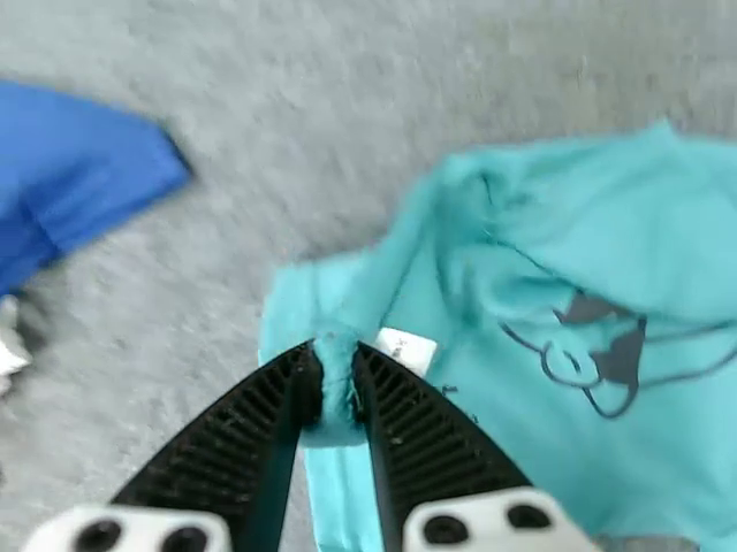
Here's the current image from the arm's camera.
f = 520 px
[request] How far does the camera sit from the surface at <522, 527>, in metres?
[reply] 0.075
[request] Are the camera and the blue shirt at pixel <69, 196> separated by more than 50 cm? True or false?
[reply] false
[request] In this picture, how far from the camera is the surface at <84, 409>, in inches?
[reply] 9.9
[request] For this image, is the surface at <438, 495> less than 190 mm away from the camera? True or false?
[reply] true
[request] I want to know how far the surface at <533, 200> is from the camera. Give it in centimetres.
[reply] 21.2
